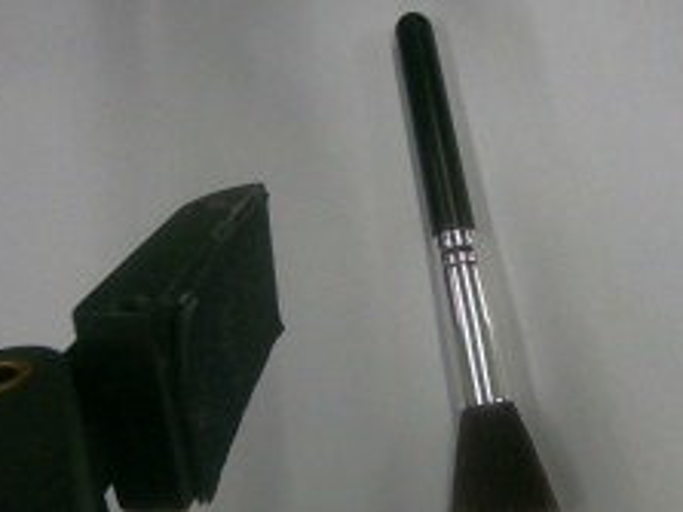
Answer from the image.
lens-to-pixel (436, 415) distance	6.6 in
depth order pixel (369, 99) vs pixel (604, 341) - farther	Pixel (369, 99)
pixel (277, 157) depth (from camera)	8.0 in
pixel (163, 47) depth from viewpoint	8.9 in
pixel (277, 38) depth value	8.6 in
pixel (528, 458) range from camera	5.7 in
pixel (528, 458) ↔ pixel (277, 38) distance	5.9 in
